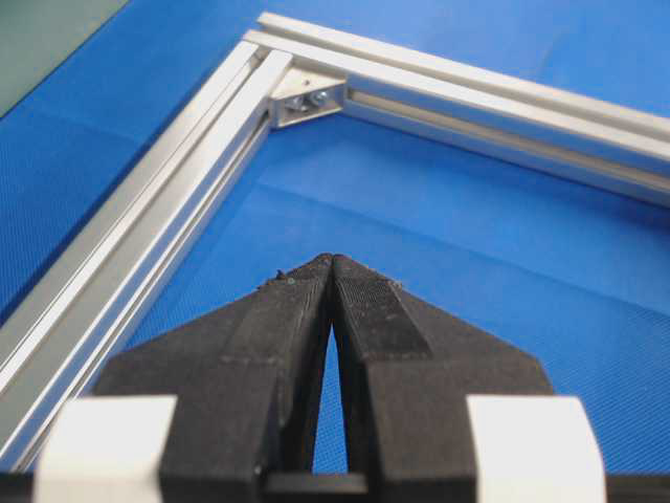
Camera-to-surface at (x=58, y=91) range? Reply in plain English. The z-distance from the camera to the surface at (x=58, y=91) is 34.5 cm.
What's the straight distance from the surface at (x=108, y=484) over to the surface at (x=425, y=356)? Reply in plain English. Going straight from the surface at (x=108, y=484) to the surface at (x=425, y=356) covers 3.9 cm.
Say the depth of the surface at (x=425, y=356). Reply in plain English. Along the camera's viewing axis, the surface at (x=425, y=356) is 8.2 cm out.
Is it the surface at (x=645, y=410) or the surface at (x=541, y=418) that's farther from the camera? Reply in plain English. Depth comparison of the surface at (x=645, y=410) and the surface at (x=541, y=418): the farther is the surface at (x=645, y=410).
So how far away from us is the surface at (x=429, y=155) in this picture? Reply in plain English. The scene depth at the surface at (x=429, y=155) is 32.5 cm.
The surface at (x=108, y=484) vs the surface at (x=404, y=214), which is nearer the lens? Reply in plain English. Comparing the surface at (x=108, y=484) with the surface at (x=404, y=214), the nearer to the camera is the surface at (x=108, y=484).
